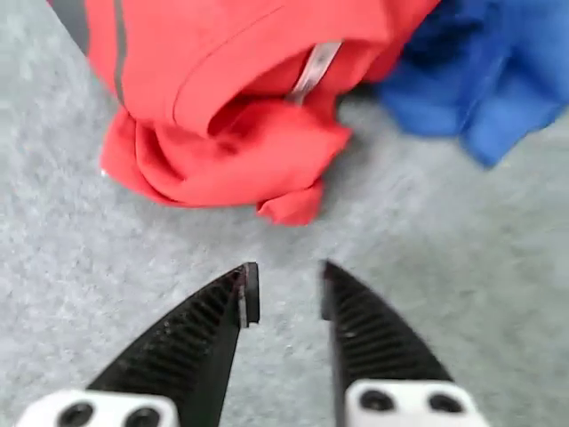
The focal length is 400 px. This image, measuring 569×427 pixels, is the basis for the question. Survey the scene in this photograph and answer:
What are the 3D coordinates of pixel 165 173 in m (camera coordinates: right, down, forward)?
(-0.052, -0.017, 0.195)

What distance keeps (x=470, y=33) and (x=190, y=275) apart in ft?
0.641

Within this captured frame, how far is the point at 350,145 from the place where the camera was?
0.221m

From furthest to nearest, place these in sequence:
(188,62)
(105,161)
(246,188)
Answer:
1. (105,161)
2. (246,188)
3. (188,62)

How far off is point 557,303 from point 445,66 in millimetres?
140

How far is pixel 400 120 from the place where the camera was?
225 mm

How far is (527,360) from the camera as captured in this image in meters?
0.216

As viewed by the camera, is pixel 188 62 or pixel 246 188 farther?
pixel 246 188

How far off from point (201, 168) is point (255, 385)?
0.402ft

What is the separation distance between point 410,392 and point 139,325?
7.15 inches

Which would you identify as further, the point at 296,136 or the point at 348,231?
the point at 348,231

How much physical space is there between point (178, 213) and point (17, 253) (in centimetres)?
9.5

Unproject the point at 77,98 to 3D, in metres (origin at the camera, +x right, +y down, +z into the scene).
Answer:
(-0.110, -0.063, 0.228)

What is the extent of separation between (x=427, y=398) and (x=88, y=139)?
0.707ft

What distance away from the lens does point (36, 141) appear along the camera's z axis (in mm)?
229

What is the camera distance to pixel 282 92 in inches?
7.45

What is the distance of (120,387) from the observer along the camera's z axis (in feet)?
0.259

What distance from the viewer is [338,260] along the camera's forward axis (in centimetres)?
21.9

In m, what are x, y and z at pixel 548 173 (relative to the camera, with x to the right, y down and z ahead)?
(0.152, -0.020, 0.225)

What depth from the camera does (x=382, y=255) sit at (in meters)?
0.219

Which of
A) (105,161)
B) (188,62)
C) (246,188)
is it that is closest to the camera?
(188,62)

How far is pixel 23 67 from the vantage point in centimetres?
23.0

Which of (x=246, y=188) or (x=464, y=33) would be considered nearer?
(x=246, y=188)
